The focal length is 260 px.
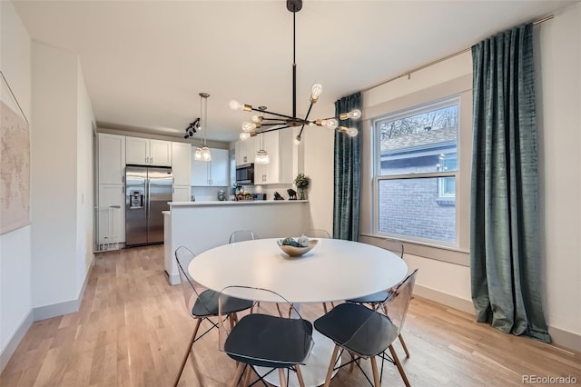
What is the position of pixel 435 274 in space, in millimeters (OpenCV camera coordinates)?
(1561, 876, 2760)

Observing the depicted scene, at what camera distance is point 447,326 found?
225cm

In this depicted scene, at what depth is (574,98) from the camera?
1896 millimetres

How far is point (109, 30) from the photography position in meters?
2.15

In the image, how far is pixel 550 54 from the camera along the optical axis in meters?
2.00

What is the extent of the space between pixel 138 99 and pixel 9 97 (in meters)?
2.19

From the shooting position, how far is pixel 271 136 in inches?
192

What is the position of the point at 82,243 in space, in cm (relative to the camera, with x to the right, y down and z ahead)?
(-235, 56, 289)

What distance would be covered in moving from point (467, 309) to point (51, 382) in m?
3.32

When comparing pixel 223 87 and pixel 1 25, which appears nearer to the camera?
pixel 1 25

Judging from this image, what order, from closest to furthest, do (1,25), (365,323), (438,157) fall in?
(365,323) → (1,25) → (438,157)

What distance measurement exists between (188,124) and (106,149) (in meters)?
1.64

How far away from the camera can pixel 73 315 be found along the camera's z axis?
244 centimetres

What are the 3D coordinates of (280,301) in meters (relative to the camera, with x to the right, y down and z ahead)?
(-0.04, 0.46, 1.09)

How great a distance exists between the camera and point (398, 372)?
5.55ft

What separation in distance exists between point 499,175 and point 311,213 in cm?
263

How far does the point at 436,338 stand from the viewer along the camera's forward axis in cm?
207

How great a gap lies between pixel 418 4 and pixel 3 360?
3786 mm

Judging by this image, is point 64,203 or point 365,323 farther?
point 64,203

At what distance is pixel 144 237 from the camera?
17.6ft

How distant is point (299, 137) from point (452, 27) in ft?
5.10

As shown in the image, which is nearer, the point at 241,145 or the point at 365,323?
the point at 365,323

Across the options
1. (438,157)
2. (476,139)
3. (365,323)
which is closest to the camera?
(365,323)
